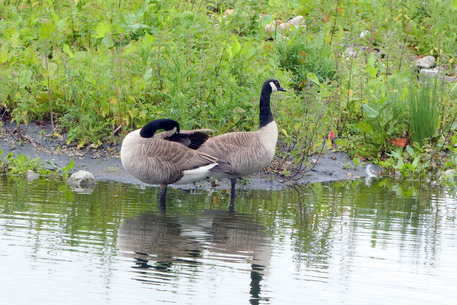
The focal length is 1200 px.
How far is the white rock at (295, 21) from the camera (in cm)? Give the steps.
Edges: (288, 23), (303, 16)
Actual size ≈ 38.4 cm
Size in pixels = √((303 - 288)² + (23 - 16)²) = 17 px
Depth = focal length × actual size / size in pixels = 1200 × 38.4 / 17 = 2710.6 cm
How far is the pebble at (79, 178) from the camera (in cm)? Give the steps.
Edges: (66, 181), (95, 183)
Actual size ≈ 39.0 cm
Size in pixels = √((95 - 66)² + (183 - 181)²) = 29 px
Depth = focal length × actual size / size in pixels = 1200 × 39.0 / 29 = 1613.8 cm
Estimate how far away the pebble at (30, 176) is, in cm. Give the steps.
Edges: (25, 175), (38, 175)
Actual size ≈ 18.6 cm
Size in pixels = 38 - 25 = 13 px
Depth = focal length × actual size / size in pixels = 1200 × 18.6 / 13 = 1716.9 cm
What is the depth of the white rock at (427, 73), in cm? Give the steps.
Edges: (419, 70), (437, 74)
Actual size ≈ 36.6 cm
Size in pixels = √((437 - 419)² + (74 - 70)²) = 18 px
Depth = focal length × actual size / size in pixels = 1200 × 36.6 / 18 = 2440.0 cm
